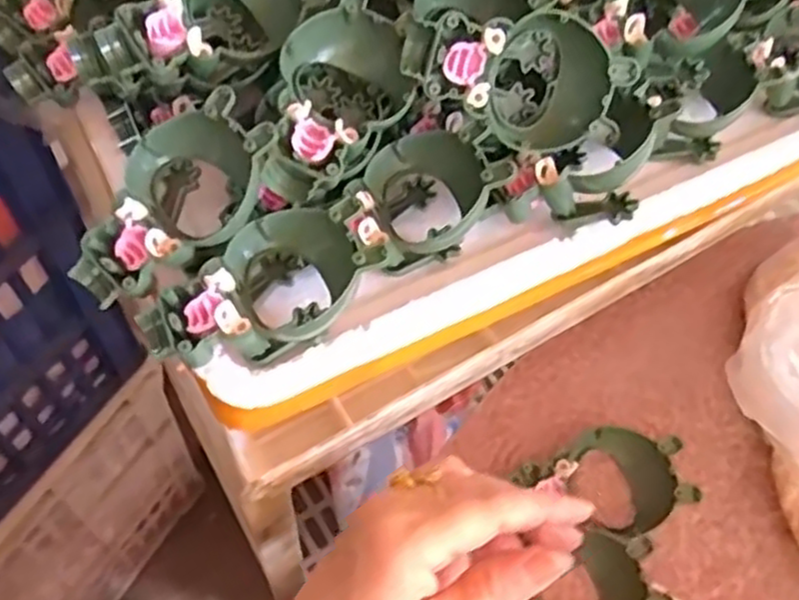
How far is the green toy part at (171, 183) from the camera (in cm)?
32.6
